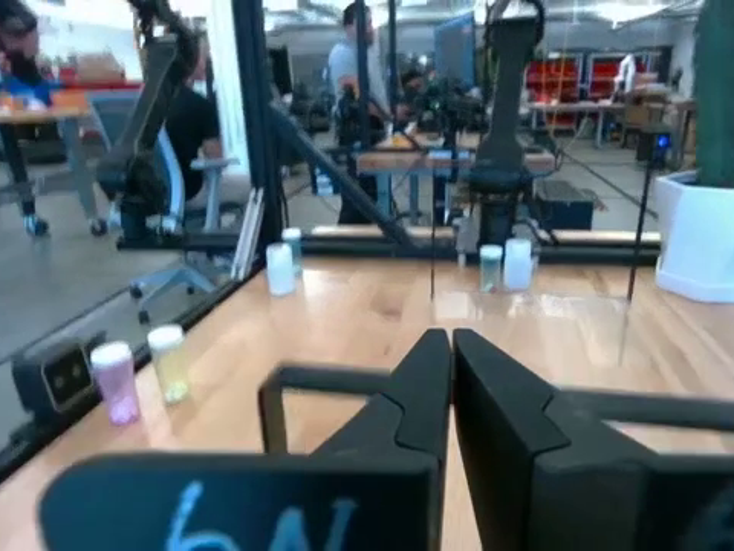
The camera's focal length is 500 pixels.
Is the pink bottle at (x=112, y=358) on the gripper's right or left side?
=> left
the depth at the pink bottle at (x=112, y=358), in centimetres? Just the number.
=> 38.1
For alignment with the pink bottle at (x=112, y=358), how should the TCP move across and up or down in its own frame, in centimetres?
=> 23.6 left, then 14.2 down
